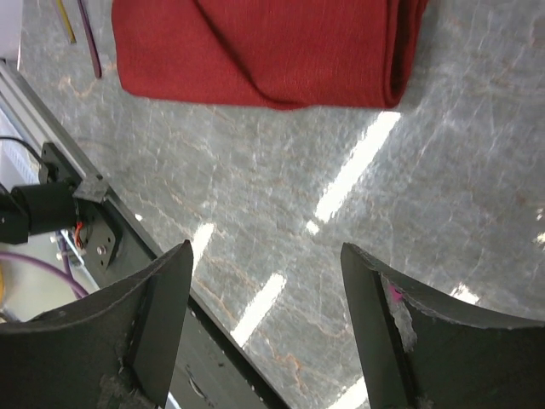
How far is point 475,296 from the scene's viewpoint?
0.184 metres

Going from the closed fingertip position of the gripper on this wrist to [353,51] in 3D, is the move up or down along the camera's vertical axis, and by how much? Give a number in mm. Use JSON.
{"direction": "up", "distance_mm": 98}

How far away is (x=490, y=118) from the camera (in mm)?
168

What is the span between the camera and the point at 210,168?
28.9cm

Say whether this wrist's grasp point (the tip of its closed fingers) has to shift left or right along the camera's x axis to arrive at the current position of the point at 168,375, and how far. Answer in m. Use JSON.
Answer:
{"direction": "left", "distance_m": 0.034}

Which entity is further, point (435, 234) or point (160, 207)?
point (160, 207)

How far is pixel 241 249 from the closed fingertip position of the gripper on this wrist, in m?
0.137

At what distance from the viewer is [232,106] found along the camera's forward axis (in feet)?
0.866

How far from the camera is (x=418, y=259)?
0.199m

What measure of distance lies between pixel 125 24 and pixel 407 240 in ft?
0.923

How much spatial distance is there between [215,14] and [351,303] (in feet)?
0.698

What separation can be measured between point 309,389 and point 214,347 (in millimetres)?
106

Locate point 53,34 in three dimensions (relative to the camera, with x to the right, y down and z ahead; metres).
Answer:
(-0.274, -0.215, 0.414)

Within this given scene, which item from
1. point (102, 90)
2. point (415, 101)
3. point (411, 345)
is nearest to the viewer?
point (411, 345)

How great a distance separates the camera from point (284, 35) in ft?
0.656

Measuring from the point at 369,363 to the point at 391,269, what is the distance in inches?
1.27

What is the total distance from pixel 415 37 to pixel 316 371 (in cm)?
23.5

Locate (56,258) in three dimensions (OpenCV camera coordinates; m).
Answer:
(-0.335, 0.083, 0.516)

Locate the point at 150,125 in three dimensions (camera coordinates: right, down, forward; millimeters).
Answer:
(-120, -79, 329)

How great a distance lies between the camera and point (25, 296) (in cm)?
62.9

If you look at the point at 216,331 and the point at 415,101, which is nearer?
the point at 415,101

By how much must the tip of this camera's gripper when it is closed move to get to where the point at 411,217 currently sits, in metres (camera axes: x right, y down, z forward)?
(0.086, -0.013, 0.049)

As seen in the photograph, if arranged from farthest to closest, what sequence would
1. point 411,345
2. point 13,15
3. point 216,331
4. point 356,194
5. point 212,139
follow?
point 13,15
point 216,331
point 212,139
point 356,194
point 411,345

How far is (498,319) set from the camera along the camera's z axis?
0.067 meters

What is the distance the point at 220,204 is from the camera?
0.289m

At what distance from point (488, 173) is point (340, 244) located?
9.7cm

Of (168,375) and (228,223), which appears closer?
(168,375)
